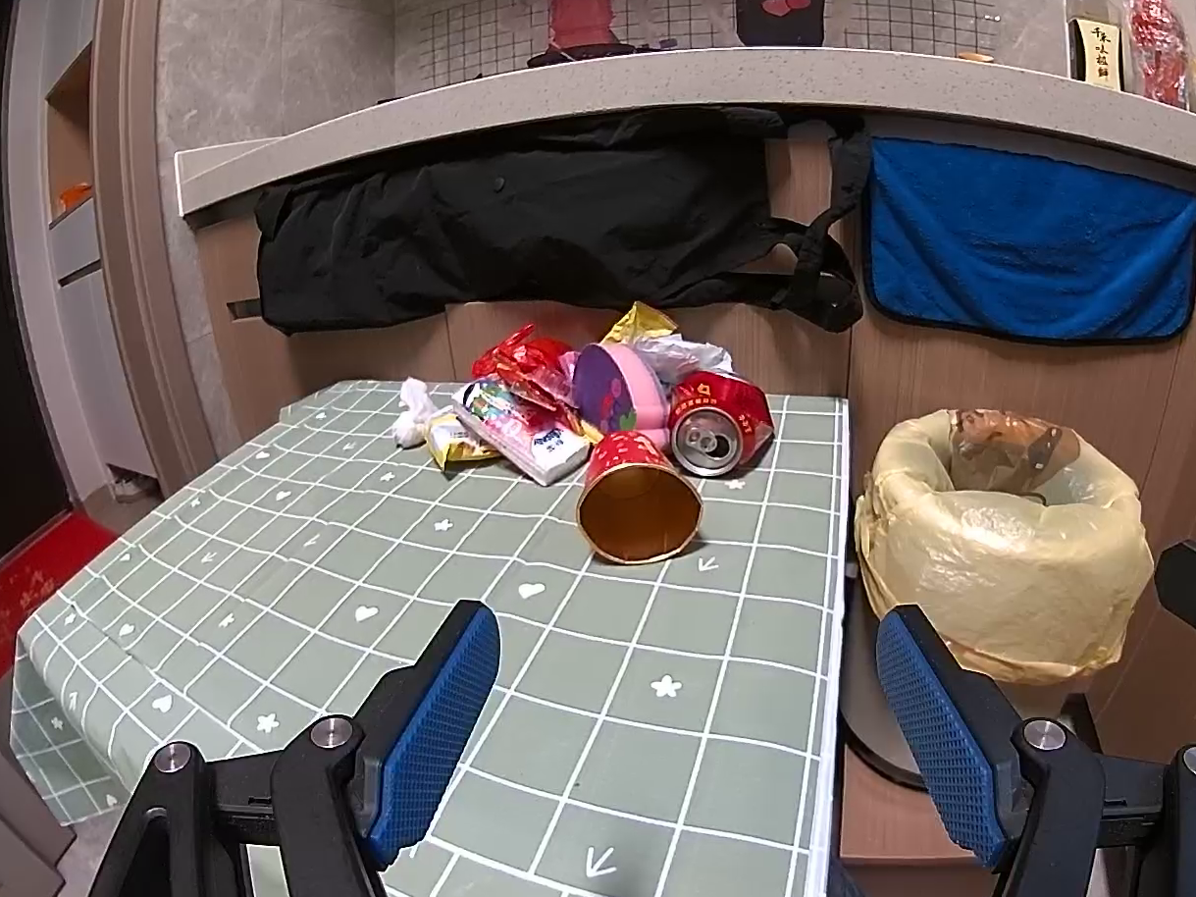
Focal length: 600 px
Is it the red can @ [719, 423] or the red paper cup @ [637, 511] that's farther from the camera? My answer is the red can.
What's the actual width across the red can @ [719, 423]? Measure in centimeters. Somewhere near 8.1 centimeters.
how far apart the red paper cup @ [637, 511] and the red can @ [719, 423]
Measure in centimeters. About 10.8 centimeters apart.
